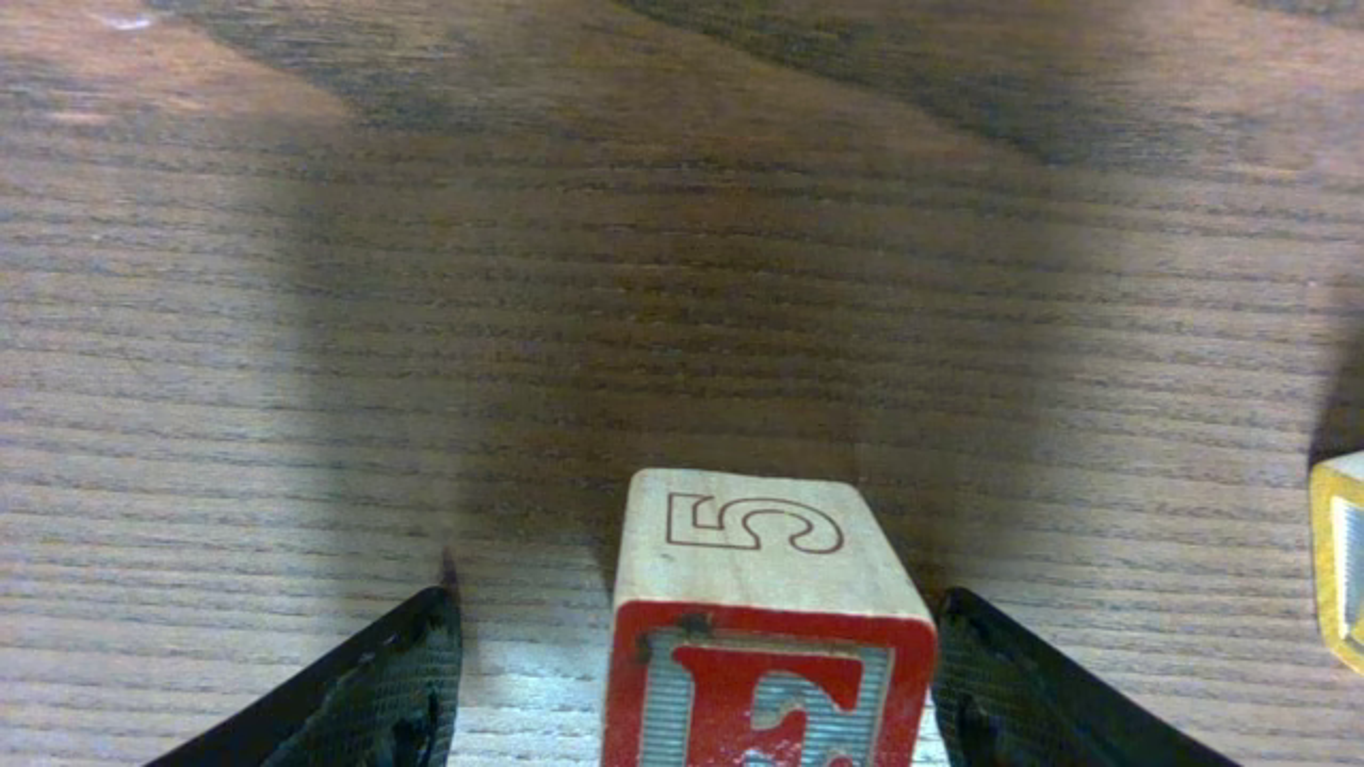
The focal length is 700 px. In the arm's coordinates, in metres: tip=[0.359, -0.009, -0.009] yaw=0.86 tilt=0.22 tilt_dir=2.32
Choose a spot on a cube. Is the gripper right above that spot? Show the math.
Cube: pixel (774, 635)
Going straight down, the gripper lands at: (680, 617)
Offset right in the picture: about 0.008 m
Offset up in the picture: about 0.019 m (measured in the arm's xy plane; from this camera angle, the point appears below the landing spot)
Picture right, in the arm's axes = (cos(yaw), sin(yaw)) = (cos(0.86), sin(0.86)) = (0.652, 0.758)
Picture up, in the arm's axes = (-sin(yaw), cos(yaw)) = (-0.758, 0.652)
Move = offset right * picture right + offset up * picture up = 0.008 * (0.652, 0.758) + 0.019 * (-0.758, 0.652) = (-0.009, 0.018) m
New position = tip + move = (0.359, -0.009) + (-0.009, 0.018) = (0.350, 0.009) m
Distance to move = sqrt((-0.009)^2 + 0.018^2) = 0.02012 m
Lined up (within 0.02 m)? 0.02012 >= 0.02, so no
